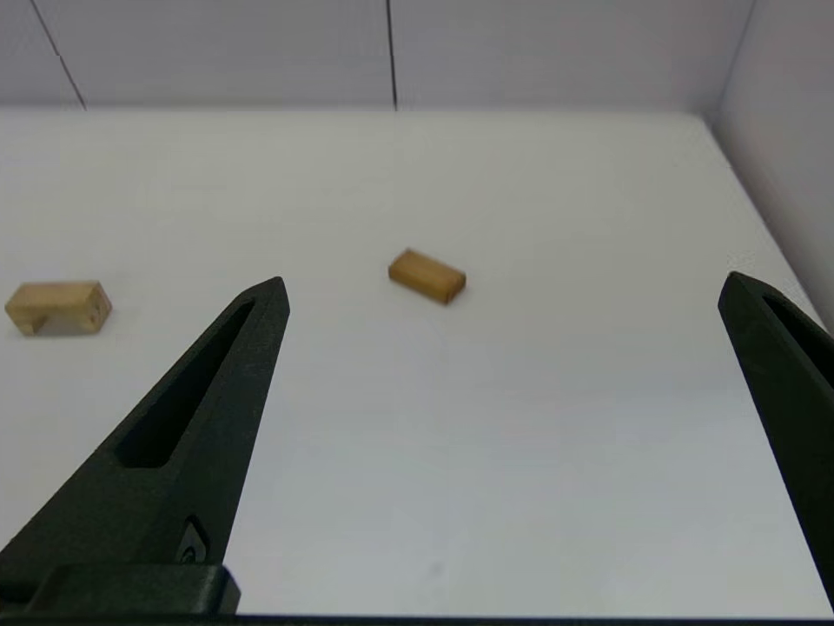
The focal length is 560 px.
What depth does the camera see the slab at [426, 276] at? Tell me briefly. In this image, the depth of the slab at [426, 276] is roughly 444 mm.
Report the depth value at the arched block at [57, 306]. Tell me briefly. The distance between the lens and the arched block at [57, 306] is 410 mm.
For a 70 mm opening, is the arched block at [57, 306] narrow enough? Yep.
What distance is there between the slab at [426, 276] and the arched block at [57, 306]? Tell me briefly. The Euclidean distance from the slab at [426, 276] to the arched block at [57, 306] measures 274 mm.
